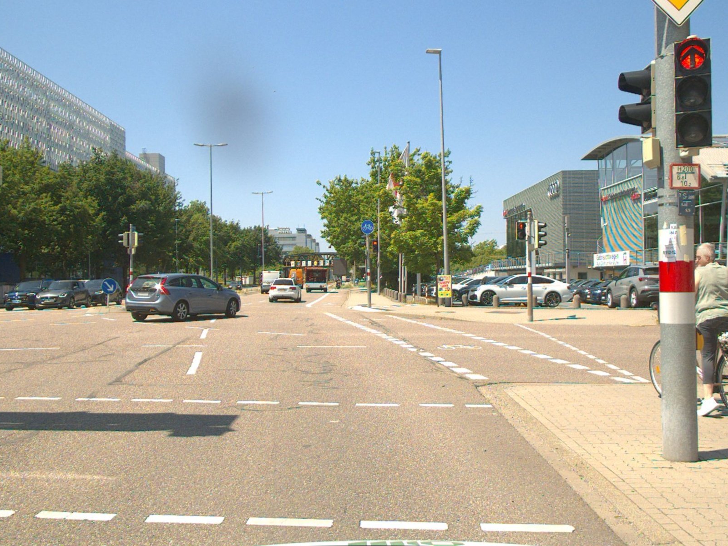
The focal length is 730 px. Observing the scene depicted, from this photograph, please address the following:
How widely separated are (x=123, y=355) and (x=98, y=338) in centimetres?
413

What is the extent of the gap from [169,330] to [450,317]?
9.63 m

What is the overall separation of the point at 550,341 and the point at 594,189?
63688 mm

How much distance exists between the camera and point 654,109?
6172 millimetres

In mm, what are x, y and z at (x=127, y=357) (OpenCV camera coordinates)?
(-4118, 1410, 12815)

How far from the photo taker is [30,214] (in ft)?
203

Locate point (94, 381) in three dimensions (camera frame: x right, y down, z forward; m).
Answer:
(-3.69, 1.41, 10.08)

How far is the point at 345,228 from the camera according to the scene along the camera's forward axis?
6470 centimetres

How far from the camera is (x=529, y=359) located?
12.6 m

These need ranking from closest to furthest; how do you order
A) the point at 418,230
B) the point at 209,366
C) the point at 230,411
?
1. the point at 230,411
2. the point at 209,366
3. the point at 418,230

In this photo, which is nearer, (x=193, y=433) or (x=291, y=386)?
(x=193, y=433)

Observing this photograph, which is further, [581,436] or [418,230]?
[418,230]

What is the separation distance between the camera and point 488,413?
7.97 m

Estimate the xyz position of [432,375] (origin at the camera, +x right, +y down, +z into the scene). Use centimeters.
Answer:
(101, 143, 1080)

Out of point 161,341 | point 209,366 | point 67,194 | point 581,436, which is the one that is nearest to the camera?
point 581,436

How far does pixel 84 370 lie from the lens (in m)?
11.2

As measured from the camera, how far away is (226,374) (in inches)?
421

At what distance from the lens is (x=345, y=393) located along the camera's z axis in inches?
360

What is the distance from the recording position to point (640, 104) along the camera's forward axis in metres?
6.31

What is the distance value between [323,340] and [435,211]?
695 inches

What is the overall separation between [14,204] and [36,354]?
4642cm

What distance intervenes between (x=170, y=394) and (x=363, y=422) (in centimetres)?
286

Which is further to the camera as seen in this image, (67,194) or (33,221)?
(67,194)
